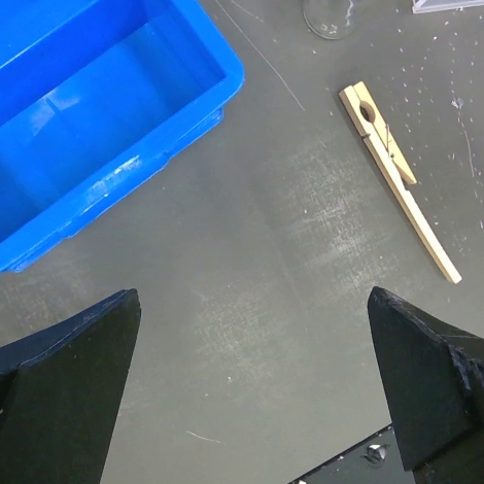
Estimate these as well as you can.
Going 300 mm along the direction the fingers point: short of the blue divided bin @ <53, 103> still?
No
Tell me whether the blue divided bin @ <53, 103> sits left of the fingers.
Yes
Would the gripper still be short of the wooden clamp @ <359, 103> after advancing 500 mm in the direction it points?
No
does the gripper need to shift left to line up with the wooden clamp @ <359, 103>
No
